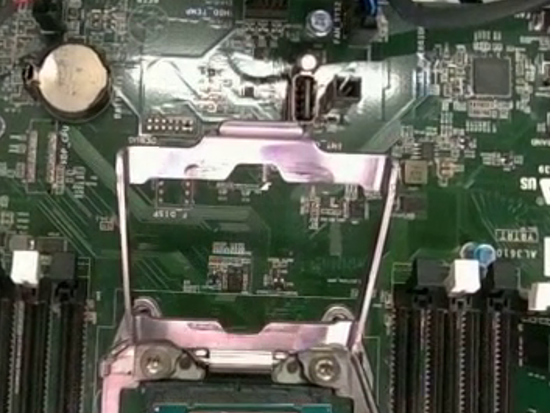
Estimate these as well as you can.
Depth to the point at (226, 264), please. Reply in plain English.
Somewhere near 0.176 m.
Camera distance of the board at (491, 159)? Reply in plain English.
Its depth is about 0.190 m.
Range to the point at (248, 312)? Reply in plain English.
Looks like 0.175 m.
Which one is closer up, the cover at (179, 159) or the point at (524, 180)? Reply in plain English.
The cover at (179, 159), I think.
Need depth of the point at (167, 226) from the camera. Reply in plain English.
The point at (167, 226) sits about 0.175 m away.
How far away from the viewer does the point at (477, 352) sit? Reply in plain English.
Estimated at 0.178 m.
Give me the depth of the point at (111, 365). Reply in plain English.
Maybe 0.166 m.
